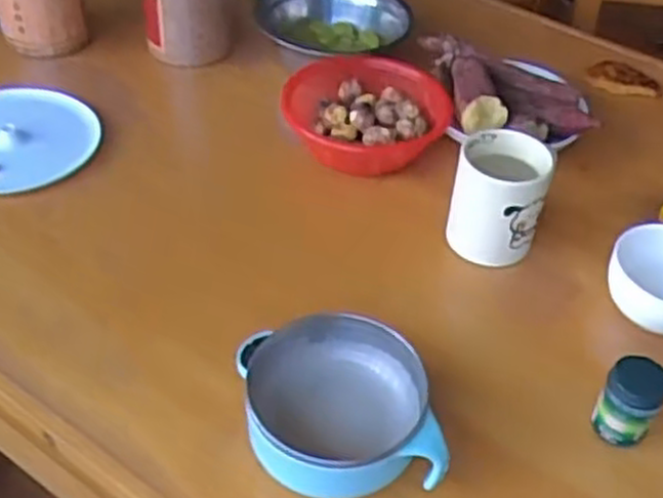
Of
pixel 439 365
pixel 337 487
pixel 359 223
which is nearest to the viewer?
pixel 337 487

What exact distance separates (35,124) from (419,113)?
0.400m

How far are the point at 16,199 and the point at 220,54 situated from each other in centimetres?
33.0

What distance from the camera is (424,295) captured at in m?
0.750

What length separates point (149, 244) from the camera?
0.761 metres

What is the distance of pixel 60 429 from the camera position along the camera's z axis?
61.8cm

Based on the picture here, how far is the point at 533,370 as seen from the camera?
2.265ft

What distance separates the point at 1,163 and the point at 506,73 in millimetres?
549

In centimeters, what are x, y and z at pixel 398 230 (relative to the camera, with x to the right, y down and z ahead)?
(6.6, -1.9, 80.9)

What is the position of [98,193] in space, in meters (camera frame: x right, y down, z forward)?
(-0.225, -0.054, 0.807)

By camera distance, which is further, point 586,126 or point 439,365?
point 586,126

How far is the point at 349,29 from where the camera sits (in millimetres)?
1043

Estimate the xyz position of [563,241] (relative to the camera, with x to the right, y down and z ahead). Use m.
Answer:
(0.230, -0.008, 0.807)

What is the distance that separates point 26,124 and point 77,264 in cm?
21.7

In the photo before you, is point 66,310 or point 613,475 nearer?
point 613,475

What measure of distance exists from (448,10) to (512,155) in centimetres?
57.0

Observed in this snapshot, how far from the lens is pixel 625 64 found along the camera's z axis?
3.492 ft

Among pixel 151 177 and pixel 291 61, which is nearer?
pixel 151 177

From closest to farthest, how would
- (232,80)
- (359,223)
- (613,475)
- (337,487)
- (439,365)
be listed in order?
1. (337,487)
2. (613,475)
3. (439,365)
4. (359,223)
5. (232,80)

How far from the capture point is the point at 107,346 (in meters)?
0.671

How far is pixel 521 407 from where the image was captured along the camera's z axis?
2.145ft

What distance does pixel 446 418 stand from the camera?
637 millimetres

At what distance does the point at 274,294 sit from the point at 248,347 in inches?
5.34
